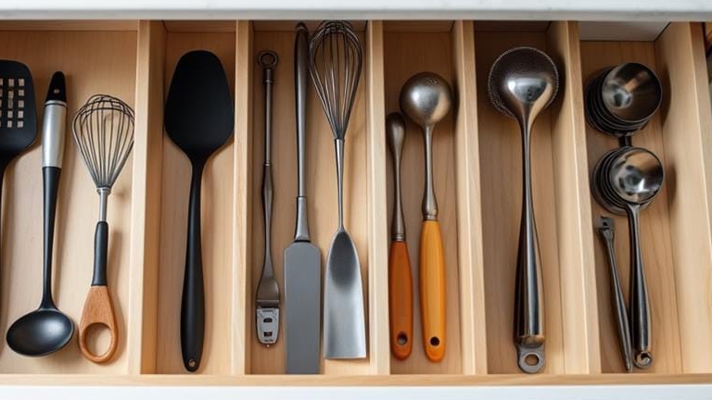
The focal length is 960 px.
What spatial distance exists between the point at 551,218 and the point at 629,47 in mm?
273

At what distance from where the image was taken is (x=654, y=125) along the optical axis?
130cm

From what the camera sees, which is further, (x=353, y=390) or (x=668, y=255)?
(x=668, y=255)

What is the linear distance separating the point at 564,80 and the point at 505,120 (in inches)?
4.1

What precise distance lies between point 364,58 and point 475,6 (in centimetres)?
22

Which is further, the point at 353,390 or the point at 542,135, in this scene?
the point at 542,135

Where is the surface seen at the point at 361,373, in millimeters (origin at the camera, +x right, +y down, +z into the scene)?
(6, 215, 1196)

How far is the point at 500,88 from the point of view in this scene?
1.26 m

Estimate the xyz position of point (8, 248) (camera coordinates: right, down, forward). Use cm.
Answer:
(-45, 6, 123)

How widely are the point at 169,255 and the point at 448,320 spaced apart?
365 millimetres

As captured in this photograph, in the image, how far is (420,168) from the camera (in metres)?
1.28

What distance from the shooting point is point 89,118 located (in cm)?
127

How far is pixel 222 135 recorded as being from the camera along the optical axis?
4.10 feet

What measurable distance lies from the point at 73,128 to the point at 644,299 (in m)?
0.76

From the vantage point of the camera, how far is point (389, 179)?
4.17ft

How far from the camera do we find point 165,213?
1244 mm

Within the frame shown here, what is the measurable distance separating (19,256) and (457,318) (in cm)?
57

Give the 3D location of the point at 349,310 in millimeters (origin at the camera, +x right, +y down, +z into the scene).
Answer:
(-9, 136, 1186)

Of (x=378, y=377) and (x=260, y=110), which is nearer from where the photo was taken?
(x=378, y=377)

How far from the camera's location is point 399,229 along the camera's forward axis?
122 centimetres

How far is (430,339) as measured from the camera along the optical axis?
3.92 feet
